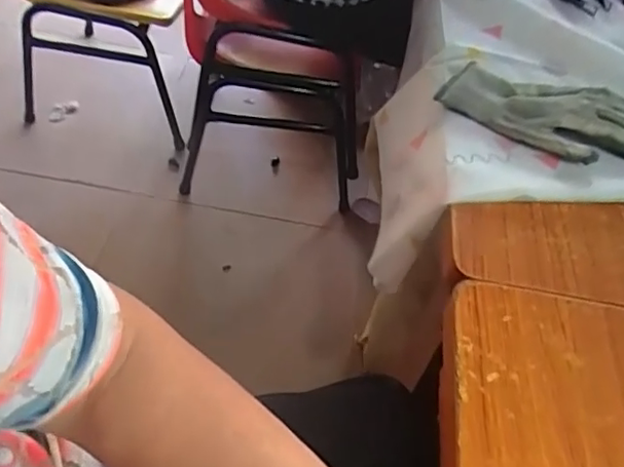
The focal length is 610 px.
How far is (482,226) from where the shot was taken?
0.525m

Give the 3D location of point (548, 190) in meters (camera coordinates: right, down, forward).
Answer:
(0.217, -0.040, 0.556)

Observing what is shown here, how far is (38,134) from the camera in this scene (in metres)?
1.428

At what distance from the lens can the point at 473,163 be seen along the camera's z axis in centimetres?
56.4

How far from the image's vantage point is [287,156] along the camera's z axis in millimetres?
1335

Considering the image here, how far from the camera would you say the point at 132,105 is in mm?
1289

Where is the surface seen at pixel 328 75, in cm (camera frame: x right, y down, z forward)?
(3.0, -28.2, 106.8)

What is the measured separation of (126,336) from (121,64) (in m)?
1.013

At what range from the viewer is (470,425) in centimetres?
41.1

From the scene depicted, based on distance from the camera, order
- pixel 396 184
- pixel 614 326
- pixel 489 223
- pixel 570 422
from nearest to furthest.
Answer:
pixel 570 422 → pixel 614 326 → pixel 489 223 → pixel 396 184

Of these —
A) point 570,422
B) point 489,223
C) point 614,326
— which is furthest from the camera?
point 489,223

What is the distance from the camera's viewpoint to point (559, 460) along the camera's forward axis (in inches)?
15.83

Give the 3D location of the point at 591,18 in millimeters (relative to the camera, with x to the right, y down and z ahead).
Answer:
(363, -279, 778)

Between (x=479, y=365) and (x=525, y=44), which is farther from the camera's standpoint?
(x=525, y=44)

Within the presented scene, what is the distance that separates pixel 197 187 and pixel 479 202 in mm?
943

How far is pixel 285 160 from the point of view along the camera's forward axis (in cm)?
134.4

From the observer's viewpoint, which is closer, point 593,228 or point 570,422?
point 570,422

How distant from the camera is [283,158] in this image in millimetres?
1337

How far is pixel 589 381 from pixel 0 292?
390 mm

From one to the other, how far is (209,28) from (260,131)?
291 mm

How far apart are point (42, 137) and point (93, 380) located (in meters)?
1.271

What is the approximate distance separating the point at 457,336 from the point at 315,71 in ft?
2.365

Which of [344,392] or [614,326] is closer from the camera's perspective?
[614,326]
